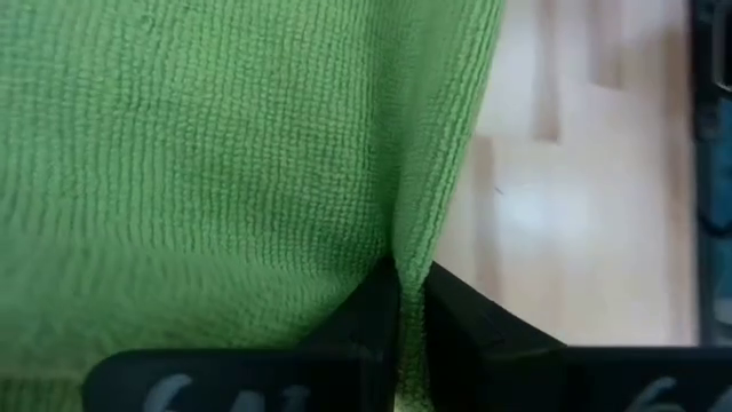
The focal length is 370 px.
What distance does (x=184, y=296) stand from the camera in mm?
89

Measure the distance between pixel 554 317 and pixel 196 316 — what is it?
11.9cm

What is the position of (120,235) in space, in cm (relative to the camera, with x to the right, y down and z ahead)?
(-6.0, 0.6, 8.8)

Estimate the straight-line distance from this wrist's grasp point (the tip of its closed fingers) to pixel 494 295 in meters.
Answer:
0.036

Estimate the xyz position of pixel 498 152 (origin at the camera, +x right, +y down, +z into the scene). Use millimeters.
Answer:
(43, -19, 123)

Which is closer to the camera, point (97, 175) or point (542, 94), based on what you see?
point (97, 175)

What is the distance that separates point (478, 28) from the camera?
0.097 m

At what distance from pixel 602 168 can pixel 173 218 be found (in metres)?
0.151

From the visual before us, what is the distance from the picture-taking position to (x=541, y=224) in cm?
13.1

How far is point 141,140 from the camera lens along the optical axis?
9.1cm

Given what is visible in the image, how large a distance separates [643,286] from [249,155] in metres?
0.168

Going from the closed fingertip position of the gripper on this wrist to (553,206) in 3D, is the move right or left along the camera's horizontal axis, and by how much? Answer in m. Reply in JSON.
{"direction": "right", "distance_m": 0.056}

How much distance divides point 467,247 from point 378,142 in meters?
0.044

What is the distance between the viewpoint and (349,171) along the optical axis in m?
0.106

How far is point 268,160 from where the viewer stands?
0.099 metres

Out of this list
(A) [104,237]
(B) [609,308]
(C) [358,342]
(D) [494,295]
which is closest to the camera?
(C) [358,342]

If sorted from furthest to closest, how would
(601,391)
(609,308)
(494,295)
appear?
(609,308) → (494,295) → (601,391)

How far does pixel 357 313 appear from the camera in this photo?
0.231 ft

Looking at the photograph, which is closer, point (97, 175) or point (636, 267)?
point (97, 175)

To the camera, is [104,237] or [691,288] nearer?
[104,237]

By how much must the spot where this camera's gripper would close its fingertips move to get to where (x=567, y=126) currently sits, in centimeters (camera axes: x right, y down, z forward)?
(6.3, -5.0, 2.7)

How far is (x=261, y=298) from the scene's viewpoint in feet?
0.308

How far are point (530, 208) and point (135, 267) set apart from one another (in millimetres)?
120

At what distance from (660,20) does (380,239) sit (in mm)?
162

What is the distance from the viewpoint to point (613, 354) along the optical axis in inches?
1.36

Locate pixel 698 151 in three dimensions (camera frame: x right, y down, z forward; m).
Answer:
(0.155, -0.028, 0.173)

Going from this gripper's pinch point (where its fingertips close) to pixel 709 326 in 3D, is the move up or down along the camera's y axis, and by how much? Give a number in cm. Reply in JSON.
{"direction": "down", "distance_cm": 3.8}
